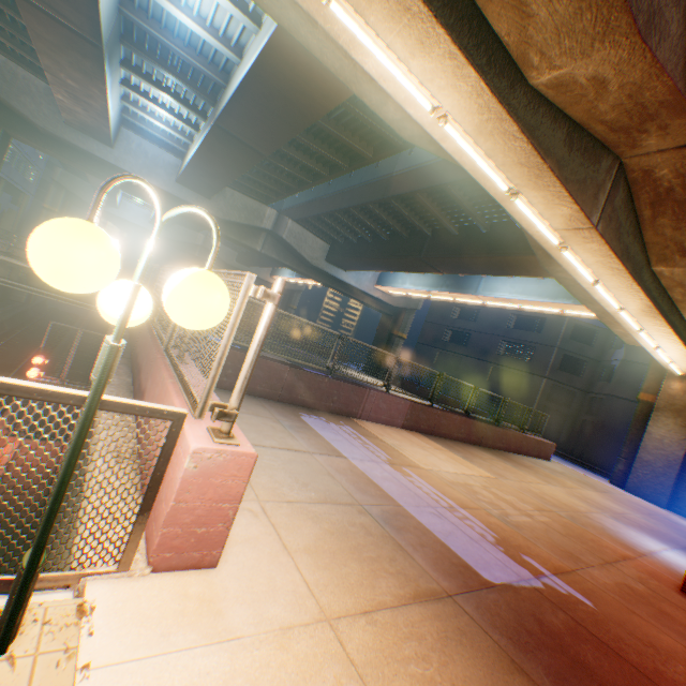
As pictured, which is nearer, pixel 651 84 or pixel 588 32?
pixel 588 32

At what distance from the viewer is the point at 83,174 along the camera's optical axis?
35.5 metres

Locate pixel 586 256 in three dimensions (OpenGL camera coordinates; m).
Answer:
(6.24, 2.21, -8.77)

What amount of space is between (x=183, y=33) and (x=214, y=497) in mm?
14124

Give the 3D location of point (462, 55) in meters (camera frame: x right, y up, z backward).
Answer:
(1.63, 3.93, -4.68)

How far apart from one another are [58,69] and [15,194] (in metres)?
34.0

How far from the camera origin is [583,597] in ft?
14.1

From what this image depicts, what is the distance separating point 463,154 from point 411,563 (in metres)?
6.91

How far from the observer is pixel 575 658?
3.09 metres

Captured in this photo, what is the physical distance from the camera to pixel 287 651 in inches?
84.7

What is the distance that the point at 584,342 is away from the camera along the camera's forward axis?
105ft

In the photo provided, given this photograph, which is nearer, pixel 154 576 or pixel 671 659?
pixel 154 576

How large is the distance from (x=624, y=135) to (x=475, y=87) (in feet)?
11.9

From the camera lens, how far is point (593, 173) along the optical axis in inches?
275

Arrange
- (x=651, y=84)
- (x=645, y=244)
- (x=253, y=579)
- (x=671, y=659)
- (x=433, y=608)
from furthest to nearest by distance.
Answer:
1. (x=645, y=244)
2. (x=651, y=84)
3. (x=671, y=659)
4. (x=433, y=608)
5. (x=253, y=579)

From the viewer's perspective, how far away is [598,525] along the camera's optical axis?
8.13 metres

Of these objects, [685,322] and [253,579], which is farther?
[685,322]

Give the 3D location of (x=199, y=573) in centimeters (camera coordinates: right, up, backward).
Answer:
(-104, -168, -249)

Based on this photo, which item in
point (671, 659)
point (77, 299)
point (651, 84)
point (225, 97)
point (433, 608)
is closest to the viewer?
point (433, 608)

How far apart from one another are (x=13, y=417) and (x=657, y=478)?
1157 inches

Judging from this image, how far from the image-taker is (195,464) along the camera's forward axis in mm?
2371

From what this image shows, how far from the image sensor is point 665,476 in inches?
619

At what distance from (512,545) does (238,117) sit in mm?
13374
